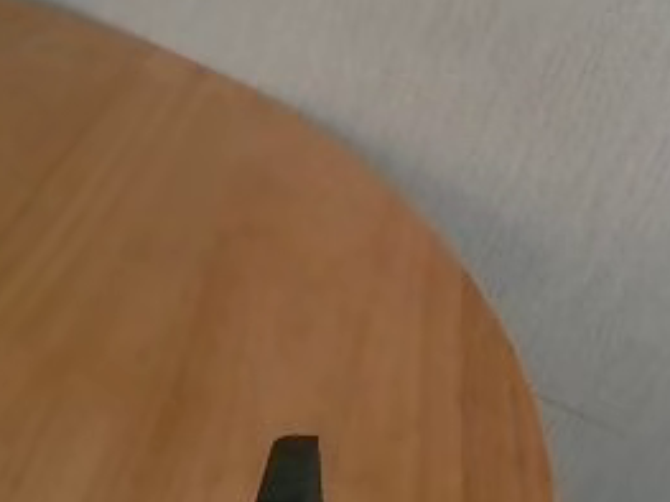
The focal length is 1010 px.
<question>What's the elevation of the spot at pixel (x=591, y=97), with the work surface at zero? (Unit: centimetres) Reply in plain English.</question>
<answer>Relative to the work surface, the height of the spot at pixel (x=591, y=97) is 7.5cm.</answer>
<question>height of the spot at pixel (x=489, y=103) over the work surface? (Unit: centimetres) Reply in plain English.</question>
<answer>The spot at pixel (x=489, y=103) is 4.8cm above the work surface.</answer>
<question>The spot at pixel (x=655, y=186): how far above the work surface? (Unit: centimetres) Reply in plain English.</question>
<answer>Measured up from the work surface, the spot at pixel (x=655, y=186) is at 4.2cm.</answer>
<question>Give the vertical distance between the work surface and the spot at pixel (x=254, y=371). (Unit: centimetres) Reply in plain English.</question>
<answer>Relative to the work surface, the height of the spot at pixel (x=254, y=371) is 0.0cm.</answer>
